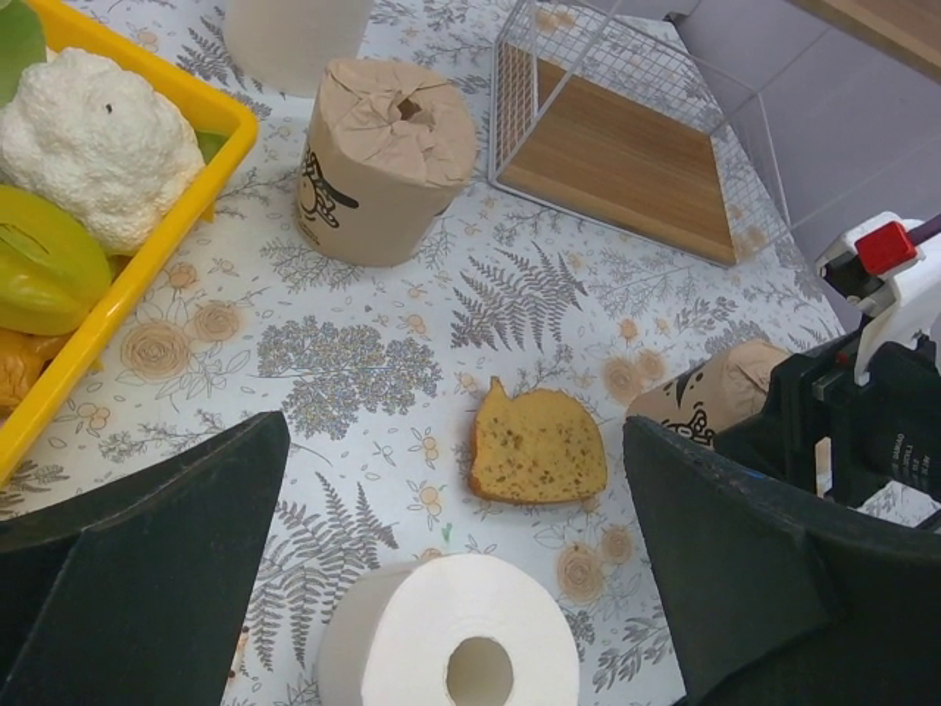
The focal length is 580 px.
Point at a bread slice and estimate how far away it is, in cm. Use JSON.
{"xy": [537, 440], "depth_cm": 41.7}
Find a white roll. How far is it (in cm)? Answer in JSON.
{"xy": [449, 631], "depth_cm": 26.6}
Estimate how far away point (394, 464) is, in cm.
39.2
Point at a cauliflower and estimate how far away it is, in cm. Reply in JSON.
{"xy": [93, 140], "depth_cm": 30.1}
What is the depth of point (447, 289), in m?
0.466
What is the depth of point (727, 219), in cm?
64.8
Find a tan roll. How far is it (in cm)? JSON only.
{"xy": [390, 155], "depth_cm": 34.5}
